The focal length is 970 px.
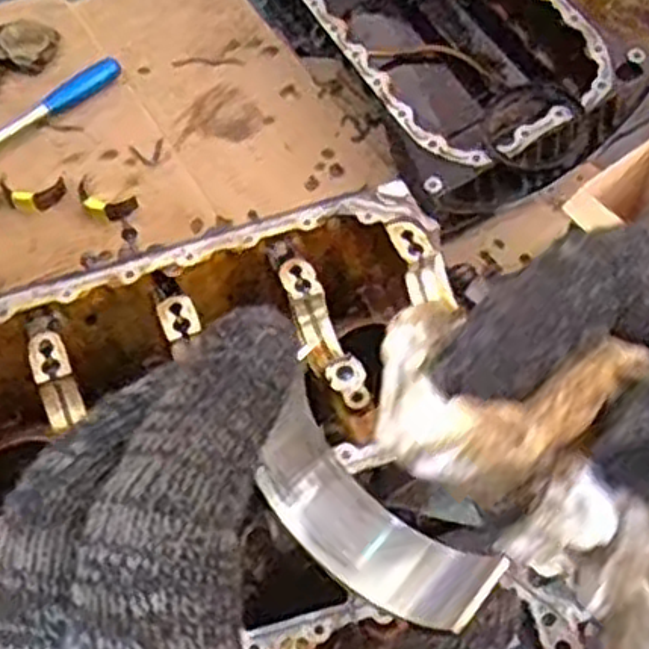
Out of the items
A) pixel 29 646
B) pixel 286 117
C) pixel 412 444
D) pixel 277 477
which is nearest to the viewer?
pixel 29 646

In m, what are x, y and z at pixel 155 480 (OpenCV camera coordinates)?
(-0.028, 0.026, 0.168)

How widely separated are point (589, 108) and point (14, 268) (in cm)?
62.1

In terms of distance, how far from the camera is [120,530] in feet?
0.54

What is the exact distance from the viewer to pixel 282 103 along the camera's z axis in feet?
3.85

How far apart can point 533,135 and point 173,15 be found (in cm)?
55.7

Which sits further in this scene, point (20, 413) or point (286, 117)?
point (286, 117)

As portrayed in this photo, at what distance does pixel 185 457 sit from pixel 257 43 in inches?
44.03

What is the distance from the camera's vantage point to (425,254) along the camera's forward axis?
753mm

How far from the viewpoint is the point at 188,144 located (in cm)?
116.9

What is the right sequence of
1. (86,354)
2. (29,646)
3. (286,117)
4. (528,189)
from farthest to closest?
1. (286,117)
2. (528,189)
3. (86,354)
4. (29,646)

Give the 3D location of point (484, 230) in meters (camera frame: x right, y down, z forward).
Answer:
(0.175, -0.102, 1.038)

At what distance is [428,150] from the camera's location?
98.4 centimetres

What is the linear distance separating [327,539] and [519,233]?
2.874ft

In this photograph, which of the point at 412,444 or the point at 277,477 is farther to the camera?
the point at 277,477

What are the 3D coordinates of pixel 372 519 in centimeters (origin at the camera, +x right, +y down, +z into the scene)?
(1.1, 4.5, 22.7)

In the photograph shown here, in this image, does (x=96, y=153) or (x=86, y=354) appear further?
(x=96, y=153)

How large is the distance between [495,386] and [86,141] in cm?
101.4

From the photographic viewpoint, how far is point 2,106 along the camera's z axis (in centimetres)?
120.8

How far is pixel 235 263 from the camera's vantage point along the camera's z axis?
2.499 feet

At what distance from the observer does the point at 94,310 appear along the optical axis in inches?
29.13

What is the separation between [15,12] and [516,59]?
0.65m

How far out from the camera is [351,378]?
0.69 m
